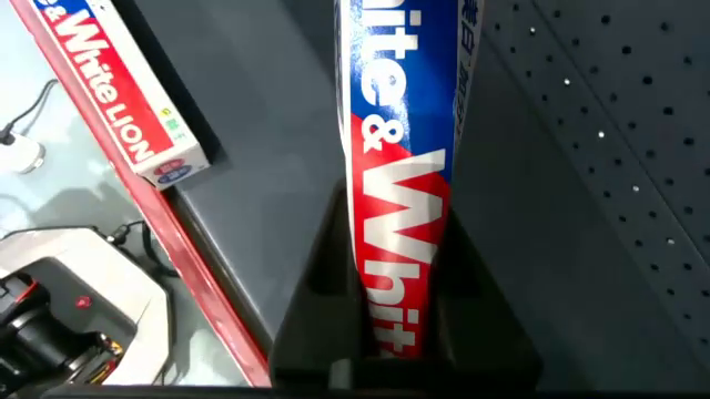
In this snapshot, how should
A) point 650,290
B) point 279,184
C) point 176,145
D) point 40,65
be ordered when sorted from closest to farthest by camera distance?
point 176,145, point 279,184, point 650,290, point 40,65

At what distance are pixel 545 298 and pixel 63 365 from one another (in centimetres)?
94.0

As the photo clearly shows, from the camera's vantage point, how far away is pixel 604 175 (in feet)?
1.00

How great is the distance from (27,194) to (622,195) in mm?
1362

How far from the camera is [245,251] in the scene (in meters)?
0.24

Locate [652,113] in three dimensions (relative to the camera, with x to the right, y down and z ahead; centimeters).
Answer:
(21.3, -6.1, 25.6)

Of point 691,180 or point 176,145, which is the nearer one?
point 176,145

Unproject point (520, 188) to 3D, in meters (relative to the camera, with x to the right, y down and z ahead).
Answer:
(0.148, -0.010, 0.316)

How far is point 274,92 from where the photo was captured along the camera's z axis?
271 mm

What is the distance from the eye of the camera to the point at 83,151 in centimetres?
107.4

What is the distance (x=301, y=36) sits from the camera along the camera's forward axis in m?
0.29

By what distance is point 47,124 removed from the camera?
1.07 m

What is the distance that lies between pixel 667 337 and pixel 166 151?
0.42 meters

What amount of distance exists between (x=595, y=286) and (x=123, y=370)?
3.029 ft

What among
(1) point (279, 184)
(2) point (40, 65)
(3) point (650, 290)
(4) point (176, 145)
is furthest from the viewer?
(2) point (40, 65)

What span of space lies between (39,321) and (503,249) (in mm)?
933

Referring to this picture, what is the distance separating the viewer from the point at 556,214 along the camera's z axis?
12.58 inches

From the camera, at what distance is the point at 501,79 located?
1.074ft

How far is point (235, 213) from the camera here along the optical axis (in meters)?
0.24

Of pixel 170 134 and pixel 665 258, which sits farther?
pixel 665 258

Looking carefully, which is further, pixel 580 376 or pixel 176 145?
pixel 580 376

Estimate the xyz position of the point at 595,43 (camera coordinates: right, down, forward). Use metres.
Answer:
(0.177, -0.113, 0.262)

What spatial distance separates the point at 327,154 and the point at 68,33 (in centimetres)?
16.4
